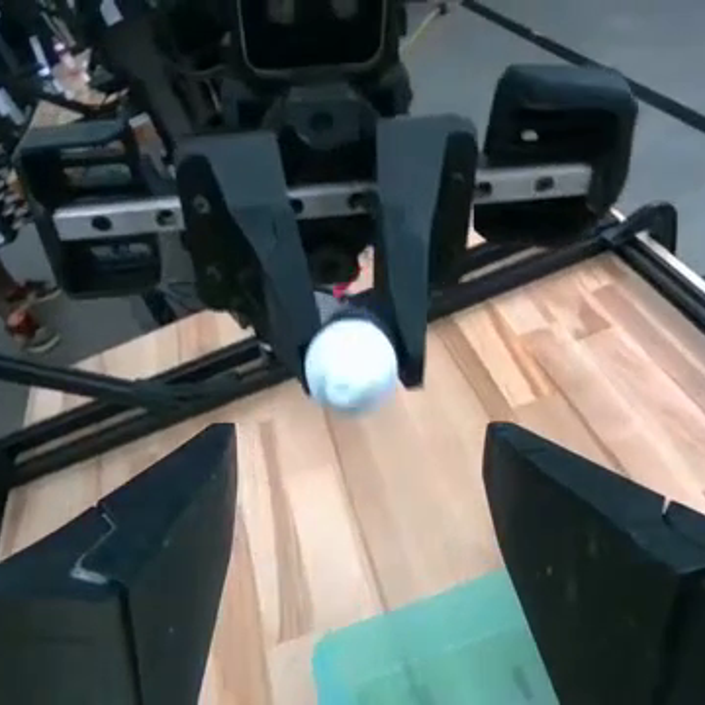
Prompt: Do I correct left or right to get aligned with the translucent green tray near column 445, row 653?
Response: Right

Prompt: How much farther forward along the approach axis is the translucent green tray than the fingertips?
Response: 23.3 centimetres

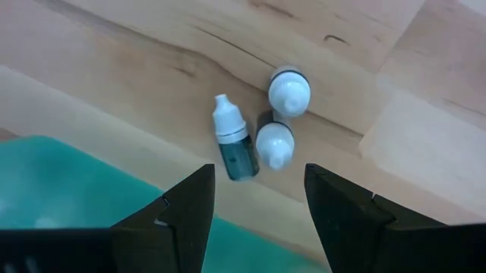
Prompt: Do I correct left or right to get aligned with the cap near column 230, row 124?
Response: Left

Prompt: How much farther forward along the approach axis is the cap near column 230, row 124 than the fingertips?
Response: 2.8 centimetres

